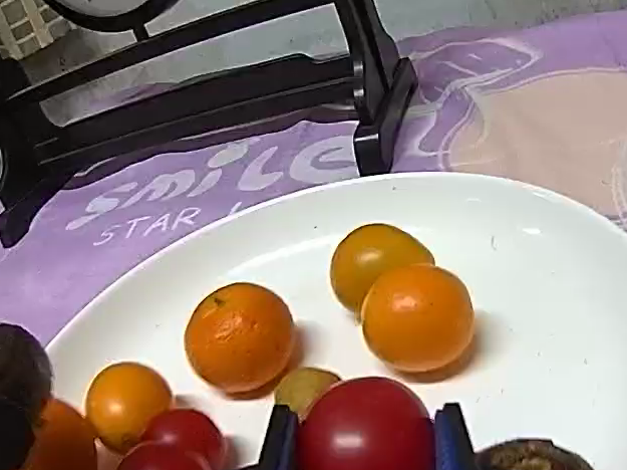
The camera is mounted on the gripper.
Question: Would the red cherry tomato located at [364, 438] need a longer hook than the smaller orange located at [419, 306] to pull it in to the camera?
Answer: no

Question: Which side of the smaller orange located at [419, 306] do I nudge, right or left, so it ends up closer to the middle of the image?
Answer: right

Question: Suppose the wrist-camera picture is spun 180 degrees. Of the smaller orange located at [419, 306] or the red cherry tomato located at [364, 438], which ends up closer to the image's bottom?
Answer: the smaller orange

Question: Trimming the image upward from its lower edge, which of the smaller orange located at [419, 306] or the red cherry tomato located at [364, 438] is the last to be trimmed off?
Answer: the smaller orange

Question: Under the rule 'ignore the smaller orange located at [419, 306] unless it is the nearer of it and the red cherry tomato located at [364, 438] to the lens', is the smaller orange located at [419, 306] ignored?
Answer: yes

